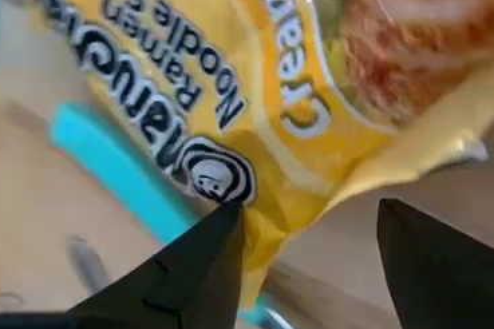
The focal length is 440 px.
**Question:** Are the gripper fingertips closer than 3 centimetres to the yellow ramen noodle soup packet located at (293, 60)?
**Answer:** No.

